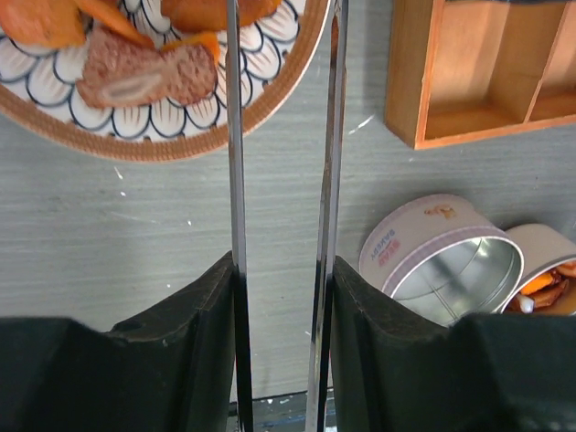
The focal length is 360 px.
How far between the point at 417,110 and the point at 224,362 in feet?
0.66

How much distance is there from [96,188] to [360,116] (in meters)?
0.21

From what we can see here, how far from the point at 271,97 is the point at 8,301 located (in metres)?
0.28

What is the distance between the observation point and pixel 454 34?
0.25 metres

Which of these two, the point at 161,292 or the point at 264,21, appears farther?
the point at 161,292

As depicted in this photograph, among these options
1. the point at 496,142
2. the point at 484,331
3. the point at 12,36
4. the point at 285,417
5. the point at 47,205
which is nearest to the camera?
the point at 484,331

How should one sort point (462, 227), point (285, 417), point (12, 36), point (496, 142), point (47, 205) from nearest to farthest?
1. point (12, 36)
2. point (47, 205)
3. point (462, 227)
4. point (496, 142)
5. point (285, 417)

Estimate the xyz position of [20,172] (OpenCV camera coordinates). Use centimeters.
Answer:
(-18.5, -3.0, 24.6)

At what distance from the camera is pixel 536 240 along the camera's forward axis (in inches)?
14.34

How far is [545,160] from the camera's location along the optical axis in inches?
13.63

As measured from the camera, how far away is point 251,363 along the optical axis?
16.78 inches

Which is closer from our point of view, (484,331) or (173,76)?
(484,331)

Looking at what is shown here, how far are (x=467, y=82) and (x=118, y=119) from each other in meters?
0.26

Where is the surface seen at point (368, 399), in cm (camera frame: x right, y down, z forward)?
(1.5, 3.5, 6.8)

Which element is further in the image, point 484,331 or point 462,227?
point 462,227

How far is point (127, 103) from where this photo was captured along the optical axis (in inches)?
8.13

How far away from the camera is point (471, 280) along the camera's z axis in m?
0.39

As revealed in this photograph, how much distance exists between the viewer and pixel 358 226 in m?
0.34

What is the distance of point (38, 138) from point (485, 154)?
14.12 inches

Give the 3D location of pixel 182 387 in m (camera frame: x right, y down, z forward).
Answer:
(-0.019, 0.031, 0.065)

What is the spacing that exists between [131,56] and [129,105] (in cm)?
2.7

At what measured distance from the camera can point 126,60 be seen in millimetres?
198

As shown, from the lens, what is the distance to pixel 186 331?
0.223 ft
